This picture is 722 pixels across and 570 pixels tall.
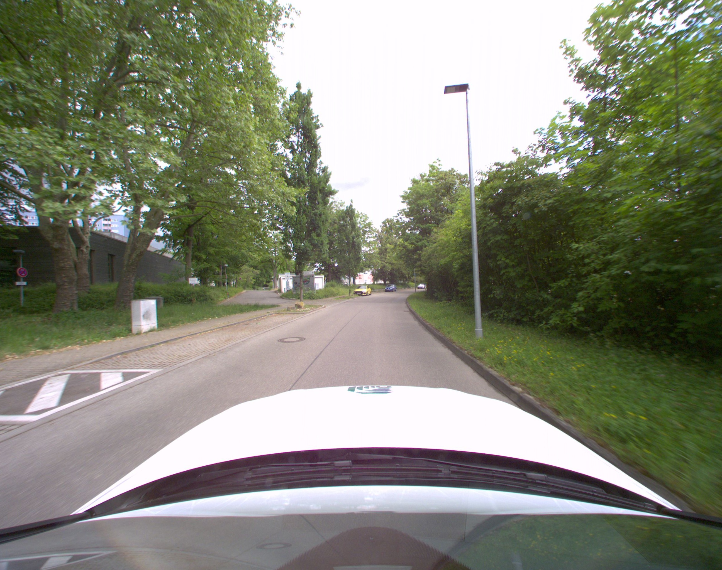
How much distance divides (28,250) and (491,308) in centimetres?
3379

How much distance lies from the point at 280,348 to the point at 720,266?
784cm

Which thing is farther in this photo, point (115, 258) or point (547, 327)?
point (115, 258)

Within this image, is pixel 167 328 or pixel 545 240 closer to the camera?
pixel 545 240

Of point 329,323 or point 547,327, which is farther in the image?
point 329,323

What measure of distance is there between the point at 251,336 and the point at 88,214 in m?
4.82

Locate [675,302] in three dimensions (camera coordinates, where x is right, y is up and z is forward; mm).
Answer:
(5445, -339, 4760)

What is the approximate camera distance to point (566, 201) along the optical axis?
5.37m

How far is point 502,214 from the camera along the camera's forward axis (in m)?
7.32

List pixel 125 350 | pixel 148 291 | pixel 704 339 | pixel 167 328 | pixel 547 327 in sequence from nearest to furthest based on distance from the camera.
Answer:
pixel 704 339 → pixel 125 350 → pixel 547 327 → pixel 167 328 → pixel 148 291

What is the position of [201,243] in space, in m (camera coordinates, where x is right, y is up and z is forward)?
(-19.65, 4.72, 32.25)

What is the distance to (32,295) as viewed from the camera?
18.8m

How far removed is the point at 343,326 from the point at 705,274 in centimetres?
874

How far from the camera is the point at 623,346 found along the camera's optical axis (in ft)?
16.2

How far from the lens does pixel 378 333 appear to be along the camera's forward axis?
8.53 m

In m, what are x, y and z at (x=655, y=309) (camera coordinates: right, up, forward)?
(5.31, -0.47, 4.97)

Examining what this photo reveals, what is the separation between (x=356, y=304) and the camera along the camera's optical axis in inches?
853

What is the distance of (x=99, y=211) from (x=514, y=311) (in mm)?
11462

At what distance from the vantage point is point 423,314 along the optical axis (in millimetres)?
11653

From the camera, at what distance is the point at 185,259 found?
89.4 ft

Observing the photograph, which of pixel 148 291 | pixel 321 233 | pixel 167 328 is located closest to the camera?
pixel 167 328

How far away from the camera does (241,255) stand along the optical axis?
39.7m

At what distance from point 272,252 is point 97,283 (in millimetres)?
43683
